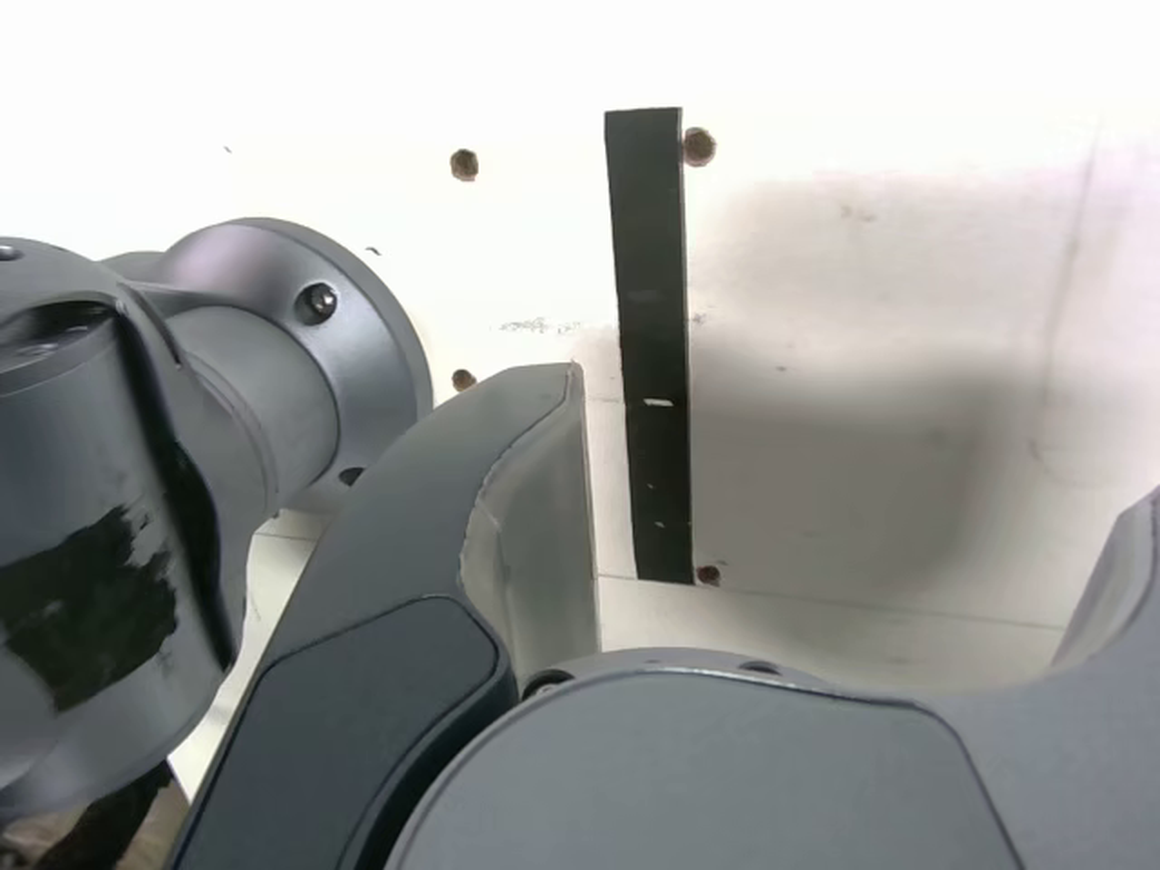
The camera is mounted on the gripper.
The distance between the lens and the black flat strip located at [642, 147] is 7.1 inches.
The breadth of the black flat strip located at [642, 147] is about 0.7 inches.
